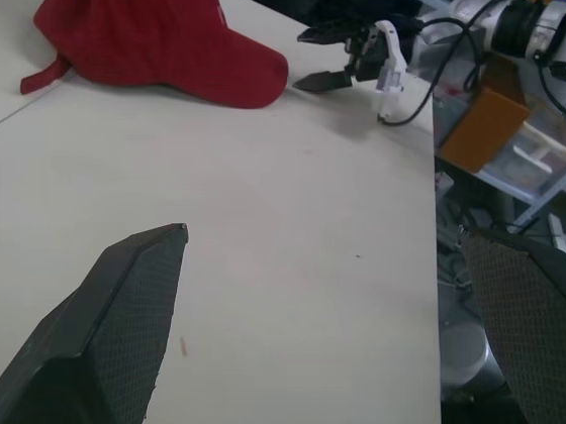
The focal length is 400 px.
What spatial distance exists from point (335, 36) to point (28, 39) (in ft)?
1.047

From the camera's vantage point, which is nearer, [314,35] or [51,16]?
[51,16]

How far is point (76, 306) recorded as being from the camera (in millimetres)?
64

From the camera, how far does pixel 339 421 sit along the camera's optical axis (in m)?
0.243

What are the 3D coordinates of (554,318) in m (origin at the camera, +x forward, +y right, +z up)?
(0.068, 0.047, -0.019)

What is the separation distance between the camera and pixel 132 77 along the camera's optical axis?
14.83 inches

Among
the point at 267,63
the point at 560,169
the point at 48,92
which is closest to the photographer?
the point at 48,92

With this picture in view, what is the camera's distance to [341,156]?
429 millimetres

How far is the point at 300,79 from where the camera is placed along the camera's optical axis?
500mm

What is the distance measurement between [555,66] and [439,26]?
0.132 m

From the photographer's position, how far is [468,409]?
41.9cm

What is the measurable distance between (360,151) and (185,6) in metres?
0.232

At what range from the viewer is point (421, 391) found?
0.275m

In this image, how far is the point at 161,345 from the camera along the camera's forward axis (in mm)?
83

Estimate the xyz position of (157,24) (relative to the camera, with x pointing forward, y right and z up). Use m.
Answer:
(0.358, -0.114, 0.170)

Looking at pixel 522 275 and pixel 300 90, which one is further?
pixel 300 90

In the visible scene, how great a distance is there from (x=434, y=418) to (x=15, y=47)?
0.472 meters

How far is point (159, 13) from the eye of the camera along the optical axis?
356 millimetres

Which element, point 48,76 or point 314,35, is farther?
point 314,35

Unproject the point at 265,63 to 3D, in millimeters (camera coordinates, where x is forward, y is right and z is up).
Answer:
(453, -20, 170)

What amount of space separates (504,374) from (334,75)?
0.458 meters

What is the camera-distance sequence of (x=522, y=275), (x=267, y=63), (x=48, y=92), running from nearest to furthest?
(x=522, y=275) < (x=48, y=92) < (x=267, y=63)

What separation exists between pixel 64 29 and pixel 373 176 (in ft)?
1.073
